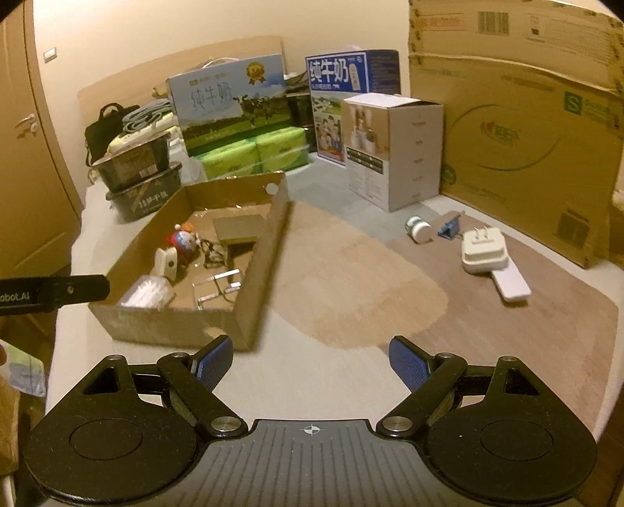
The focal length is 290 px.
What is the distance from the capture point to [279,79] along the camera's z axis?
58.9cm

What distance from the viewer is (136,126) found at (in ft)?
3.174

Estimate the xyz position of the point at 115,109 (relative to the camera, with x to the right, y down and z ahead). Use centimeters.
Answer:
(-106.5, -87.1, 113.5)

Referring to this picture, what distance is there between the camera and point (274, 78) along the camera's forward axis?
22.92 inches

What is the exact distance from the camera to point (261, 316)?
330mm

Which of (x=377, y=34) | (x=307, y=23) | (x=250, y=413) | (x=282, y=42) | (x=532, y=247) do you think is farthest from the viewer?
(x=282, y=42)

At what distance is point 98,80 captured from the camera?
101.8 cm

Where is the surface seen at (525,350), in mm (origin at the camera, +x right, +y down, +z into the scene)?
(229, 87, 241)

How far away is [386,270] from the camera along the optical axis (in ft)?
1.199

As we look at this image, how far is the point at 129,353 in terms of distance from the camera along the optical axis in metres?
0.300

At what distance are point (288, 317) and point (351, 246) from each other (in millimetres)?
150

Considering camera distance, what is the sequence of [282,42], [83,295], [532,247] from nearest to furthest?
[83,295]
[532,247]
[282,42]

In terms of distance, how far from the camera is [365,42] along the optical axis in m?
1.091

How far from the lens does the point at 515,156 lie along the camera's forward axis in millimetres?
341

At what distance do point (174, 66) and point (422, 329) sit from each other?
5.781 ft

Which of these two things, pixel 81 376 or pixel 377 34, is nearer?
pixel 81 376

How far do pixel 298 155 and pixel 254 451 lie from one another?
691mm

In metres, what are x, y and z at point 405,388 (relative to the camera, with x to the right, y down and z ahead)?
(0.085, 0.109, 0.241)

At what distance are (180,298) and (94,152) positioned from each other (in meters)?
1.411

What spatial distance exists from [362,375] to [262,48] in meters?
1.971

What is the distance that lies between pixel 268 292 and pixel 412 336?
18.0 centimetres

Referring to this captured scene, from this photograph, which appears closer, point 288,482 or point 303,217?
point 288,482

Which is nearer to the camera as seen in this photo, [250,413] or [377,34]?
[250,413]
